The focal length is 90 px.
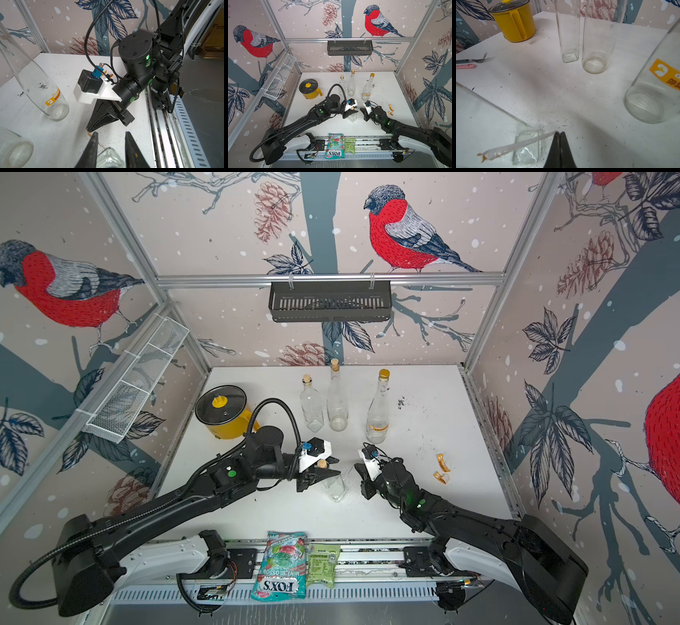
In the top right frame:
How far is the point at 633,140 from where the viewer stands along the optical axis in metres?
0.180

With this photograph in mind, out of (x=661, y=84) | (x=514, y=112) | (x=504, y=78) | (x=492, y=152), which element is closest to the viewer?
(x=661, y=84)

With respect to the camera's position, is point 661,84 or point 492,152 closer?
point 661,84

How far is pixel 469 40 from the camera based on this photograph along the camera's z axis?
470 mm

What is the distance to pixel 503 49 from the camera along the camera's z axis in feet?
1.300

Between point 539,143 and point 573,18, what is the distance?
26.8 cm

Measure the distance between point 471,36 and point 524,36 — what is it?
1.196 feet

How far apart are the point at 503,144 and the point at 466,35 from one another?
1.999 feet

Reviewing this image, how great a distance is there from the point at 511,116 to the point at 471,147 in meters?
0.090

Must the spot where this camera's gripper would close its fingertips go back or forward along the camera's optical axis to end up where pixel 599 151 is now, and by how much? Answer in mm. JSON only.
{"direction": "forward", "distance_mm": 75}

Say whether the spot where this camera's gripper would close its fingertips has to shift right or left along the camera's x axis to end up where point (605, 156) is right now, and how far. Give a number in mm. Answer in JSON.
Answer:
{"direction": "right", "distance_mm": 69}

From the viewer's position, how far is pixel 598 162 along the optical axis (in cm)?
16.2

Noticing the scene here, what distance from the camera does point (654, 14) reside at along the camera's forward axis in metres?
0.409

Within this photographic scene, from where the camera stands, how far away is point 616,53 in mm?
328

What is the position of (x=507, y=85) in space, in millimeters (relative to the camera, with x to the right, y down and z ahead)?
(-183, 4, 270)

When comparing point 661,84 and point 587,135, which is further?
point 587,135

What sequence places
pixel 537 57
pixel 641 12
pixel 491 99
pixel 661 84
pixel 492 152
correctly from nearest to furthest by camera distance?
pixel 661 84 < pixel 492 152 < pixel 491 99 < pixel 537 57 < pixel 641 12

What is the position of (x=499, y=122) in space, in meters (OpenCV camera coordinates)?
(-0.158, 0.084, 0.205)

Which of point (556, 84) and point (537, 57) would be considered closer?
point (556, 84)

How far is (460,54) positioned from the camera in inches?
15.82

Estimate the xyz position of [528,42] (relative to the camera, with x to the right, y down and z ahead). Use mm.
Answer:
(-185, -178, 416)

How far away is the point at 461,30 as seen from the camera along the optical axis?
432 mm

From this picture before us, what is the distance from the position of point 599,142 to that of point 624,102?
0.101 m

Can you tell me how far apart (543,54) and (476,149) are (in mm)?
307

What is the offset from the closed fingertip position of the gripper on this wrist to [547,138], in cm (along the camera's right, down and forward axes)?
(-3.3, 5.0, 8.8)

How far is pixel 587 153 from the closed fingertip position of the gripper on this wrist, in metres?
0.105

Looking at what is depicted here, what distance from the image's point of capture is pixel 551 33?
17.83 inches
